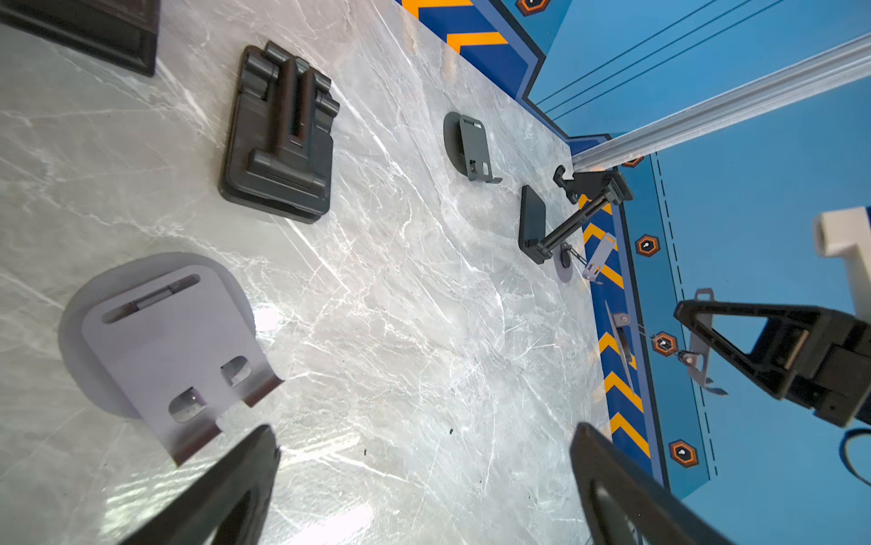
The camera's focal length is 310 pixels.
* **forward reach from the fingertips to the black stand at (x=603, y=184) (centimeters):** 36.1
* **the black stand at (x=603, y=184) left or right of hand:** right
